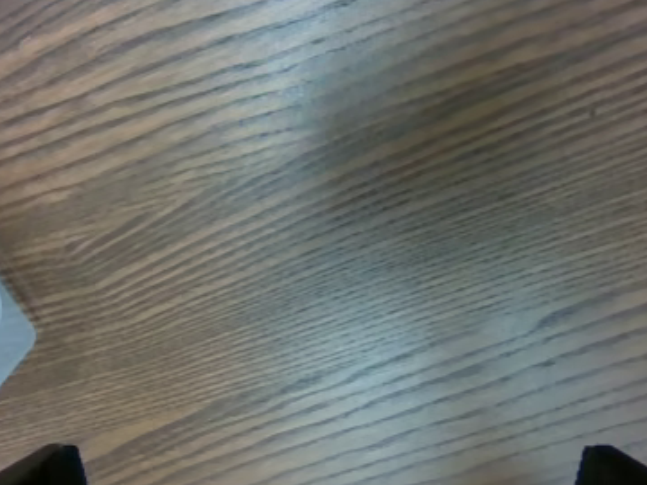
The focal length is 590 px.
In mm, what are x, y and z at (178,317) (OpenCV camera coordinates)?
(-61, 32, 245)

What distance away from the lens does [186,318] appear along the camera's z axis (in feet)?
0.804

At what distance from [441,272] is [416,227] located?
0.021 meters

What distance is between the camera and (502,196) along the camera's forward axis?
0.689 ft

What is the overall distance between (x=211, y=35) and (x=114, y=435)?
7.49 inches

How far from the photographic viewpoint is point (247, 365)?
0.251m

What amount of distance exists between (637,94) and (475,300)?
0.091 meters

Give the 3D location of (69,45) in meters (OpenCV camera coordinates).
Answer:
(-0.089, -0.069, 0.206)

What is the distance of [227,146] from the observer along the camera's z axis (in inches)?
8.43

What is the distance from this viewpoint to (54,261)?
24.1 centimetres

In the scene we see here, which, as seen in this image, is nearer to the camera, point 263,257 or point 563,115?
point 563,115

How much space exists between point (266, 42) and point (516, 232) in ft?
0.366

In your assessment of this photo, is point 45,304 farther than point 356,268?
Yes

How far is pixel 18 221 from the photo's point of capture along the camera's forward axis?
0.236 meters

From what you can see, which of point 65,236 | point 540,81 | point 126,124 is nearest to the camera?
point 540,81

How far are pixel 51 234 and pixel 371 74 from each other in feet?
0.469

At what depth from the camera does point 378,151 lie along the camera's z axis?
209mm

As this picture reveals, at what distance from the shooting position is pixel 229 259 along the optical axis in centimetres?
23.2

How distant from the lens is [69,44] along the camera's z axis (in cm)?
20.6

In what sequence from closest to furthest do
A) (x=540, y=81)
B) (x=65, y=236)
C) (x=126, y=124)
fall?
(x=540, y=81) < (x=126, y=124) < (x=65, y=236)

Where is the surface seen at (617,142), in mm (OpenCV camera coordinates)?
(100, -34, 199)

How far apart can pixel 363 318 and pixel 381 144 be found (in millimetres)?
71
